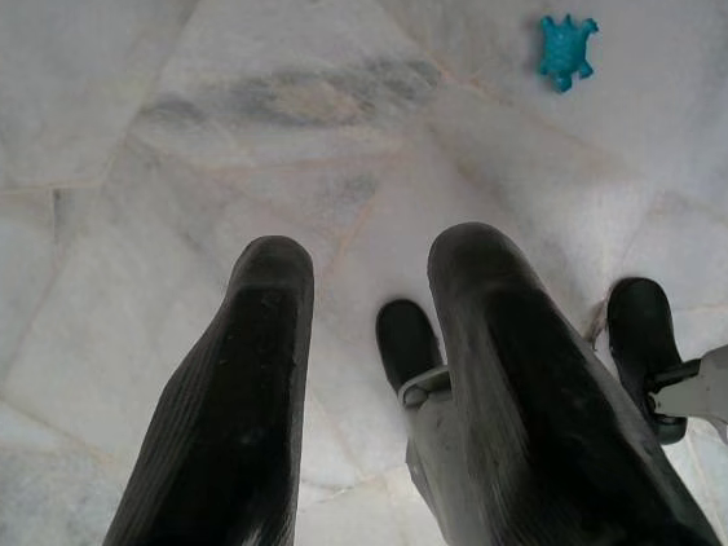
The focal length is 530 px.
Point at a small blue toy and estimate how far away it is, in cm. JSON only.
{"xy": [564, 40], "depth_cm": 61.8}
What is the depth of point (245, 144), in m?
0.655
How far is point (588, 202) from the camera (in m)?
0.635
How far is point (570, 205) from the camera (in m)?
0.636
